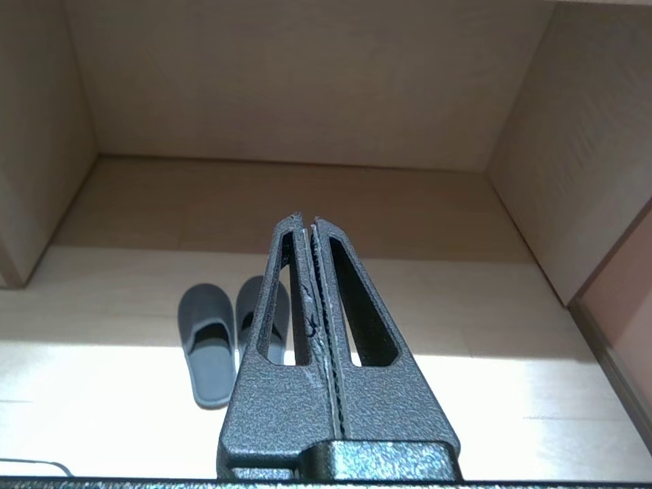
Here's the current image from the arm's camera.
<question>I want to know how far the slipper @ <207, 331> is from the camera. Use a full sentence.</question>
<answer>Measured from the camera, the slipper @ <207, 331> is 84.0 centimeters away.</answer>
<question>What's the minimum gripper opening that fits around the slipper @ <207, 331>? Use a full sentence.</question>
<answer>The physical width of the slipper @ <207, 331> comes out to 9.5 centimeters.</answer>
